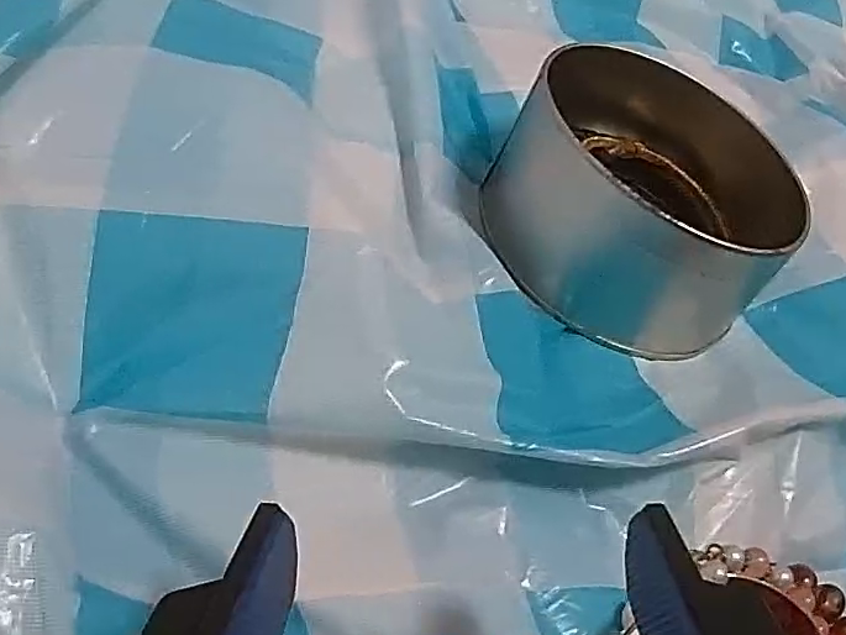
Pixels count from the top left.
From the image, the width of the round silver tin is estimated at 9 centimetres.
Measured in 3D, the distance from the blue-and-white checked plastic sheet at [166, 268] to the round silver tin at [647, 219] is 13 centimetres.
